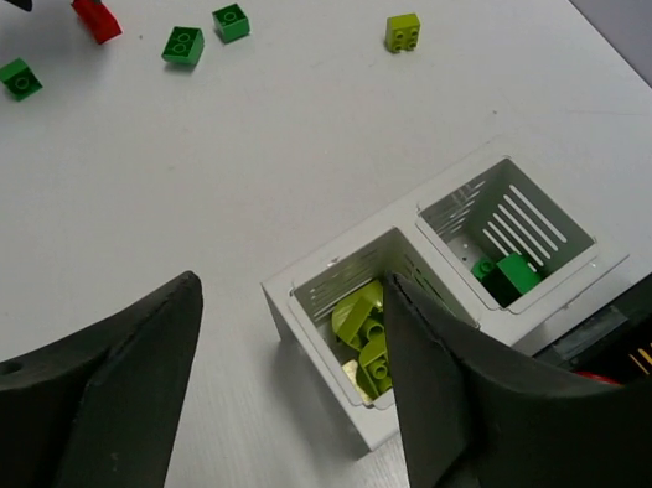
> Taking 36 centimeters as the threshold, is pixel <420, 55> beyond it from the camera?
Yes
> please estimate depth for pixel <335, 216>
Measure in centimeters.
44.5 centimeters
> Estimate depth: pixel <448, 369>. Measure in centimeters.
8.6 centimeters
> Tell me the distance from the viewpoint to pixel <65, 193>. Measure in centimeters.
46.1 centimeters
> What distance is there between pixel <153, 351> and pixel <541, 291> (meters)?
0.229 meters
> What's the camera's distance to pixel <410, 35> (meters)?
0.518 meters
